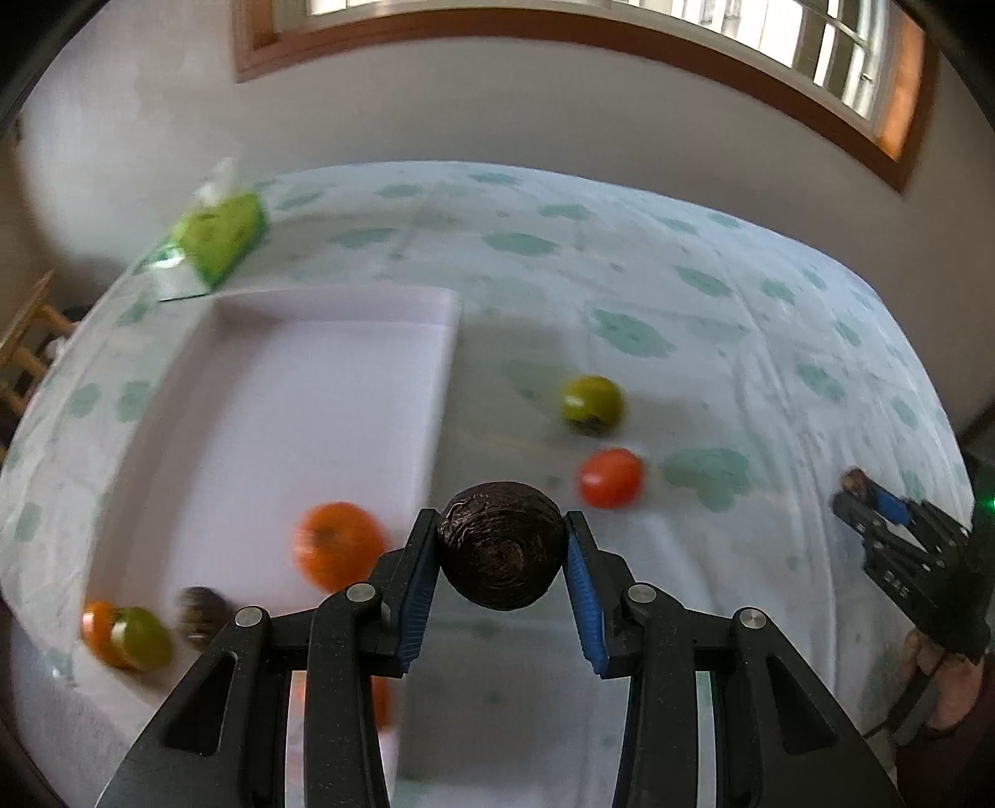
Viewed in portrait after a clockwise quarter-turn, does the white tray at pixel column 295, row 399 lie toward the top or bottom?
[1] top
[2] bottom

1

Suppose a half-photo thumbnail must include the part of the white tray at pixel column 295, row 399. Which half, right or left, should it show?
[1] right
[2] left

2

Suppose a person claims the green tomato at pixel column 592, row 399 is farther from the lens than the dark brown round fruit at pixel column 502, row 534. Is that person right or wrong?
[1] right
[2] wrong

1

